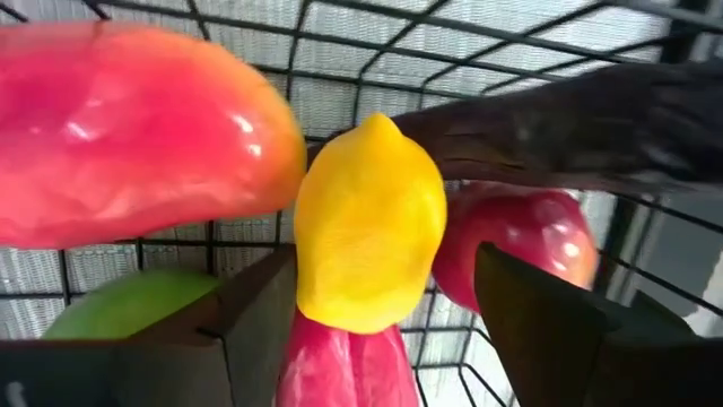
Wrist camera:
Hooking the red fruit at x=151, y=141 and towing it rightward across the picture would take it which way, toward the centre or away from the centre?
toward the centre
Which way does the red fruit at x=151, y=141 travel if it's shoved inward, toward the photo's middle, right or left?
right
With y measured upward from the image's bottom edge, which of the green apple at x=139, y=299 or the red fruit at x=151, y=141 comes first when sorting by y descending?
the red fruit
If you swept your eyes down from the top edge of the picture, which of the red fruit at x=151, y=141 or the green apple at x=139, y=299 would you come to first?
the red fruit
